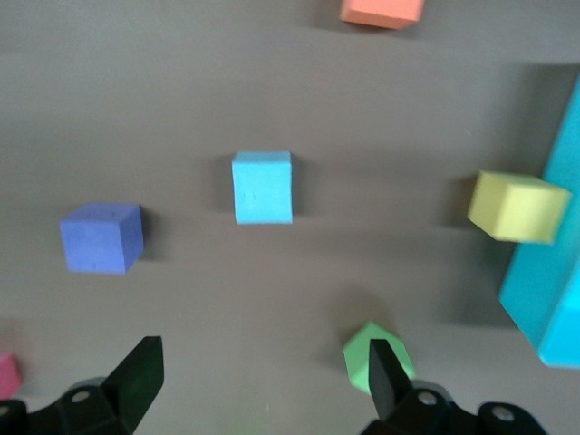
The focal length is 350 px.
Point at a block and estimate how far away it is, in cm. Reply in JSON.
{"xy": [101, 235], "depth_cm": 36.6}
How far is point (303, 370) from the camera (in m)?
0.510
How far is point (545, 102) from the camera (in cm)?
38.0
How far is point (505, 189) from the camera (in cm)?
36.3
